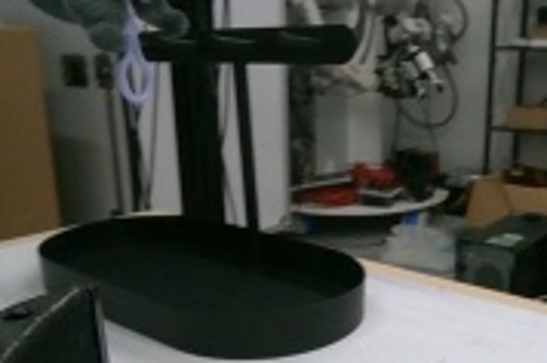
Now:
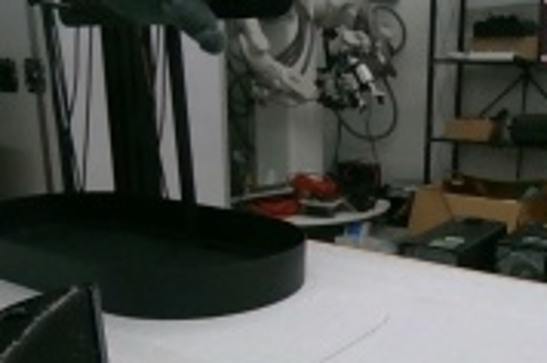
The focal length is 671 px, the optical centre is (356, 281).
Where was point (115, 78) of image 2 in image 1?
[180, 79]
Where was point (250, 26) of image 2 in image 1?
[310, 14]
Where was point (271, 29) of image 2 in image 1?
[332, 17]
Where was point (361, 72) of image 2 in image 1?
[420, 60]
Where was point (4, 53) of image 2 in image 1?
[76, 49]
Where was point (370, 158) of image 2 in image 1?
[428, 146]
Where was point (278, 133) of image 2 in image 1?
[337, 123]
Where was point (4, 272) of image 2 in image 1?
hidden
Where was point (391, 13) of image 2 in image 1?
out of view
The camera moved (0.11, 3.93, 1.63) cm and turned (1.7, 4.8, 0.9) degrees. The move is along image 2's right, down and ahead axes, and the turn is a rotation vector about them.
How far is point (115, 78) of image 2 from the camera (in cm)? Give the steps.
In image 1: (180, 79)
Lens distortion: small
Corrected for the turn = (180, 79) rotated by (-1.7, -4.8, -0.9) degrees = (117, 99)
Parallax in y = 99 - 78 = 21 px
Pixels from centre = 99 - 281 = -182 px
Depth = (focal length · move down - pixels from centre · move ahead) / parallax = (671 · 3.93 - (-182) · 1.63) / 21 = (2637.03 - (-296.66)) / 21 = 2933.69 / 21 = 139.7 cm
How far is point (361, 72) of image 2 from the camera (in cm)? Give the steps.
In image 1: (420, 60)
Lens distortion: small
Corrected for the turn = (420, 60) rotated by (-1.7, -4.8, -0.9) degrees = (360, 82)
Parallax in y = 82 - 72 = 10 px
Pixels from centre = 82 - 281 = -199 px
Depth = (focal length · move down - pixels from centre · move ahead) / parallax = (671 · 3.93 - (-199) · 1.63) / 10 = (2637.03 - (-324.37)) / 10 = 2961.4 / 10 = 296.1 cm
